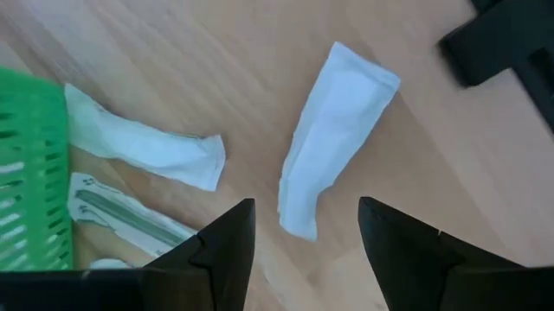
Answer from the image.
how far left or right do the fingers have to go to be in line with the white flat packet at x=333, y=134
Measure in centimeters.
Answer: Right 1.4 centimeters
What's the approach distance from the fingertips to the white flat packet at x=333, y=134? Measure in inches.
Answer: 1.0 inches
